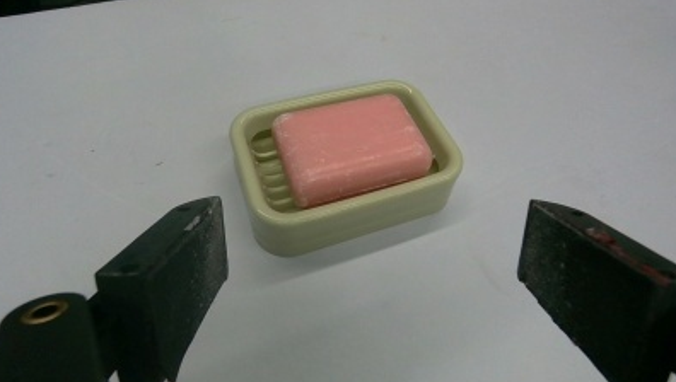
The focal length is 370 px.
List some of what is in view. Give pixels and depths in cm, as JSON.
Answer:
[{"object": "pink soap bar", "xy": [350, 145], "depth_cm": 19.4}, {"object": "cream soap dish", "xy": [342, 219], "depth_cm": 19.2}]

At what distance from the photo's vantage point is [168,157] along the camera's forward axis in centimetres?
23.4

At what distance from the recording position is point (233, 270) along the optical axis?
0.20m

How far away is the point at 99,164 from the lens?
0.745ft

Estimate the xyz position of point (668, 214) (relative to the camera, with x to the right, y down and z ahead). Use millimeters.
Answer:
(217, 15, 242)

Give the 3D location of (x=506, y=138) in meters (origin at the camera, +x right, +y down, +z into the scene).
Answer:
(0.121, -0.037, 0.268)

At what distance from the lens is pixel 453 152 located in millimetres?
212

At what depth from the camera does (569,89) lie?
1.003ft

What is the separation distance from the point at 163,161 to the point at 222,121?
48 mm

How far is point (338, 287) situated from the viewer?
0.646 ft

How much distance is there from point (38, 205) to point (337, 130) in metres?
0.18

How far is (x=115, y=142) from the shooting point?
0.780 feet

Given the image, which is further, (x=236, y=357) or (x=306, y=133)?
(x=306, y=133)

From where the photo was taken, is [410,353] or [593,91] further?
[593,91]

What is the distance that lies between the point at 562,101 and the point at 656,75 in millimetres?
109

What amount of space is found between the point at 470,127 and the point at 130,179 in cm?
23.1

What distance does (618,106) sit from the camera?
0.979 ft

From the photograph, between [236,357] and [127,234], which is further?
[127,234]
